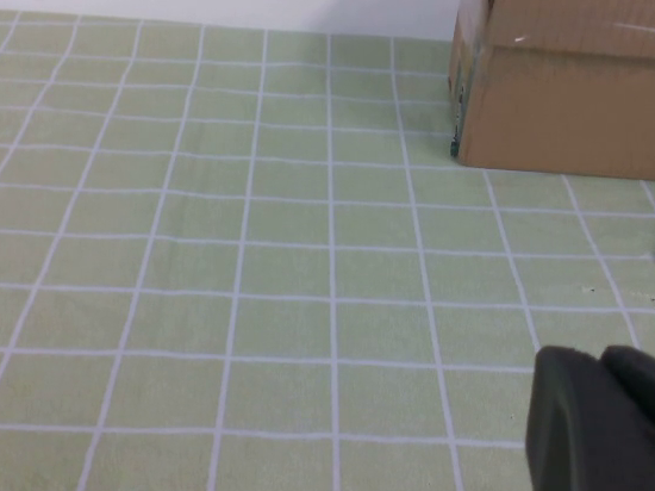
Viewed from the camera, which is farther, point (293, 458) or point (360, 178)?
point (360, 178)

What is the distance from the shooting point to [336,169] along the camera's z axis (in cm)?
45.7

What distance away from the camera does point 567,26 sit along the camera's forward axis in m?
0.39

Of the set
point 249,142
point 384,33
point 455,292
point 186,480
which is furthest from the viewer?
point 384,33

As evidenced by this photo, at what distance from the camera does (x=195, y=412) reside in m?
0.31

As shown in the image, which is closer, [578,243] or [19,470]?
[19,470]

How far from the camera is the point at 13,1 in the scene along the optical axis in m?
0.59

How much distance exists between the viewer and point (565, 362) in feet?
0.34

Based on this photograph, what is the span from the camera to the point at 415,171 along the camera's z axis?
18.10 inches

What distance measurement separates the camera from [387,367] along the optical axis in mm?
338

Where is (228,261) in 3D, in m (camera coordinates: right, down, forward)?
(-0.054, 0.009, 0.387)

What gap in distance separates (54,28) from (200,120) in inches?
7.17

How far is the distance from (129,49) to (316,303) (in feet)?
1.00

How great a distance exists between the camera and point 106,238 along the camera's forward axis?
39.6 cm

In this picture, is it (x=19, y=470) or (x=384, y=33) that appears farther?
(x=384, y=33)

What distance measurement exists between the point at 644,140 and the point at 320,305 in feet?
0.74

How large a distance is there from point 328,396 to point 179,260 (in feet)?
0.39

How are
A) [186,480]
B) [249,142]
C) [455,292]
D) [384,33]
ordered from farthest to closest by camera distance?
[384,33] > [249,142] > [455,292] > [186,480]

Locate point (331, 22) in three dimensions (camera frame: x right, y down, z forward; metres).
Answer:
(0.003, -0.180, 0.586)

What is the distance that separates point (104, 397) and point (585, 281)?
0.25 metres

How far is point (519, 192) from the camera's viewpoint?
0.45 metres

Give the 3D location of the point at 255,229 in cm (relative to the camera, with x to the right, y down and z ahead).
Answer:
(-4.1, -0.9, 40.9)

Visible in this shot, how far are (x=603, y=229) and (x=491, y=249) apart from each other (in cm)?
7.1
